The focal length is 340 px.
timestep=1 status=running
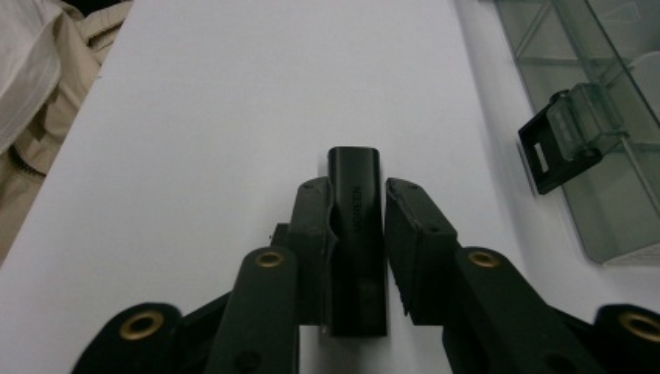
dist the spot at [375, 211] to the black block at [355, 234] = 0.01 m.
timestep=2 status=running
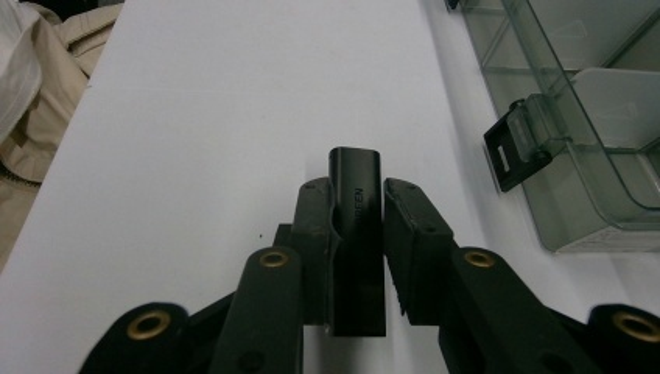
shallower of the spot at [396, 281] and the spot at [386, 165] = The spot at [396, 281].
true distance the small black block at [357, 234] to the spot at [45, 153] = 0.23 m.
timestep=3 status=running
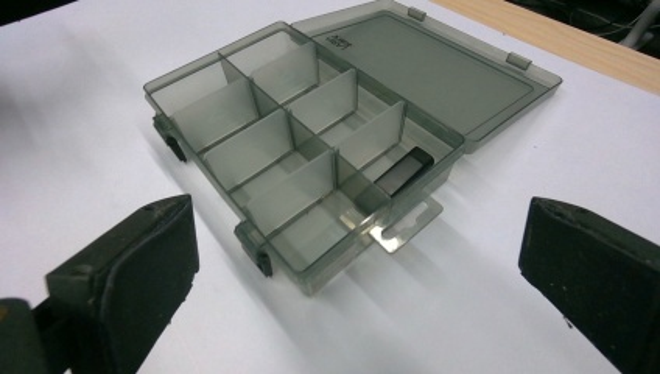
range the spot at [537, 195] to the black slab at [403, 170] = 0.09 m.
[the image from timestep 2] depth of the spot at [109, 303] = 0.11 m.
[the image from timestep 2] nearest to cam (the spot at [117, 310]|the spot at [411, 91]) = The spot at [117, 310].
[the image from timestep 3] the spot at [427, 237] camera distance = 0.21 m.
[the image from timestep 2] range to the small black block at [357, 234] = 0.09 m.
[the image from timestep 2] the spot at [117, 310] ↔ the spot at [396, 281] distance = 0.09 m.
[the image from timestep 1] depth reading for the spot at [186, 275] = 0.11 m.
